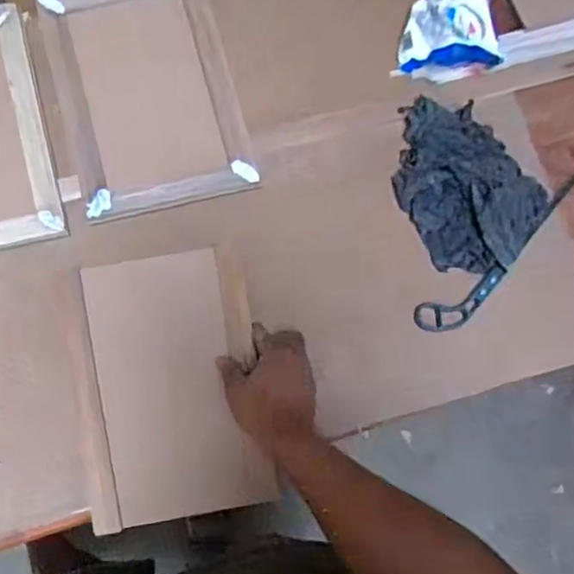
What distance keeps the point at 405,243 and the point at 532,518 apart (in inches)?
45.46

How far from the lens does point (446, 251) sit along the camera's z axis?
77.9cm

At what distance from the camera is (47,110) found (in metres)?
0.738

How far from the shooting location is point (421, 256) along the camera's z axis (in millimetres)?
764

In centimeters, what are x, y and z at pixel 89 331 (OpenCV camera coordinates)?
(-22.5, 5.0, 67.7)

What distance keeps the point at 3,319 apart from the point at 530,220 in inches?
24.24

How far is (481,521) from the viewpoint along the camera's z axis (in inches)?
63.28

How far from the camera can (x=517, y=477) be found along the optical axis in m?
1.610

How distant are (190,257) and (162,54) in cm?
25.5

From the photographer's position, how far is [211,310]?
0.709m

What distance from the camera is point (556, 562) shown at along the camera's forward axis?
5.122 ft

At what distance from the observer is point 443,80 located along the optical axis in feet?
2.747

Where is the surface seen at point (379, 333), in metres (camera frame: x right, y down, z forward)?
(0.109, 0.059, 0.760)

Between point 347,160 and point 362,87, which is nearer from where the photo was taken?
point 347,160

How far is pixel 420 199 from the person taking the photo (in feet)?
2.548

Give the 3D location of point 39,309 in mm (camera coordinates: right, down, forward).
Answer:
(-280, 24, 666)

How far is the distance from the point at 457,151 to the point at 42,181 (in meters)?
0.477

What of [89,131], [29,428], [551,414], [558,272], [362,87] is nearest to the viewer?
[29,428]

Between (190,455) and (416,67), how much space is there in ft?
1.792

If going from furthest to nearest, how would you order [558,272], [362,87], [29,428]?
[362,87] > [558,272] > [29,428]

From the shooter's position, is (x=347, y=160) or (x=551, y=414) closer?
(x=347, y=160)

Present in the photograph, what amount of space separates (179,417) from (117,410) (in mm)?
71
